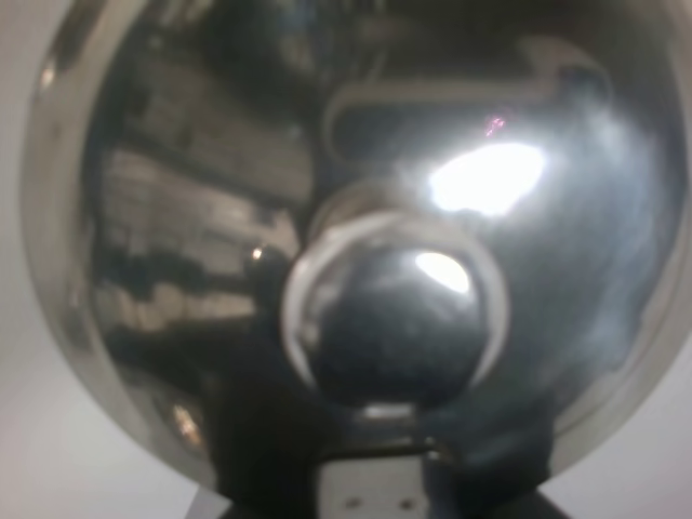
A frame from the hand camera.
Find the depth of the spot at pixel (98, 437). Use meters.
Maybe 0.25 m.
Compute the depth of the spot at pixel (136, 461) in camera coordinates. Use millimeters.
280 mm, roughly.
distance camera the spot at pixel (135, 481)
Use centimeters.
Around 29 cm.
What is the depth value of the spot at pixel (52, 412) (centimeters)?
I'd estimate 22 cm.
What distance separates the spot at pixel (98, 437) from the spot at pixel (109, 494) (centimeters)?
The distance is about 4 cm.
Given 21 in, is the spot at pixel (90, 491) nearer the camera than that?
yes
